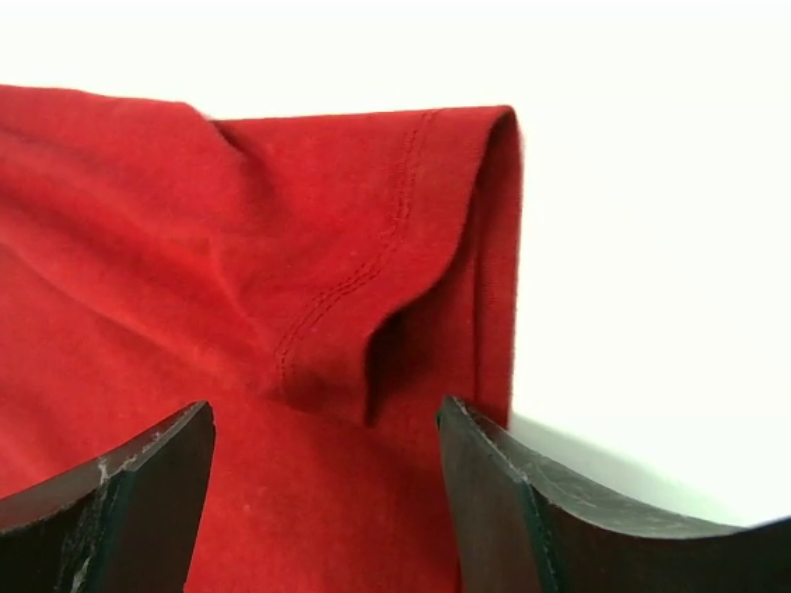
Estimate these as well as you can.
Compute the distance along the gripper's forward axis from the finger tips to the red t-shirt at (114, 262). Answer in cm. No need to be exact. Around 8 centimetres forward.
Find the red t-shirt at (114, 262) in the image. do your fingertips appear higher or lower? The fingertips are lower in the image.
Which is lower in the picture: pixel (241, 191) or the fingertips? In the picture, the fingertips appear lower than pixel (241, 191).
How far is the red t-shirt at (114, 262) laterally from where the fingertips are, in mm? 84 millimetres left.
